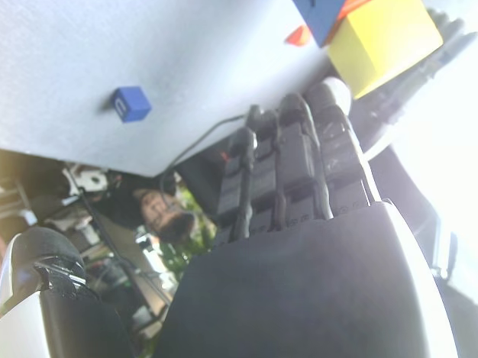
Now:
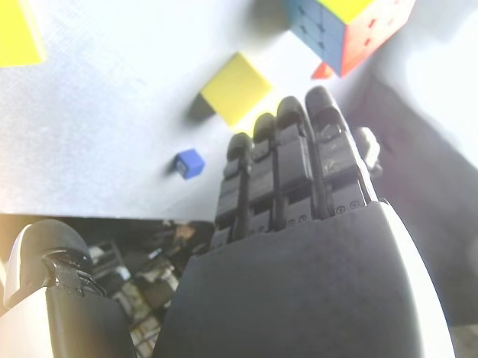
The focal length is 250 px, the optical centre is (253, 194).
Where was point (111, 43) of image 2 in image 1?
out of view
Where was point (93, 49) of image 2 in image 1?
out of view
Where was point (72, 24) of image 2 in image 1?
out of view
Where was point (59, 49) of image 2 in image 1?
out of view
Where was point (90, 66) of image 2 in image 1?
out of view
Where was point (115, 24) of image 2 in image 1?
out of view
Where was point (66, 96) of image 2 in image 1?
out of view
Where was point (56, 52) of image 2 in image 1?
out of view
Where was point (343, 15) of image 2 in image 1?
out of view
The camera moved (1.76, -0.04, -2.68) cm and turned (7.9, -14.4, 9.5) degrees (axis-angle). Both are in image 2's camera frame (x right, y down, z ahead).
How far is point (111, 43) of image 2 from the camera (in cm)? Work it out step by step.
Same point in image 1: out of view, so can't triangulate
Estimated depth ≈ 19.9 cm
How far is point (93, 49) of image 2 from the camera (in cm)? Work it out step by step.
Same point in image 1: out of view, so can't triangulate
Estimated depth ≈ 19.3 cm
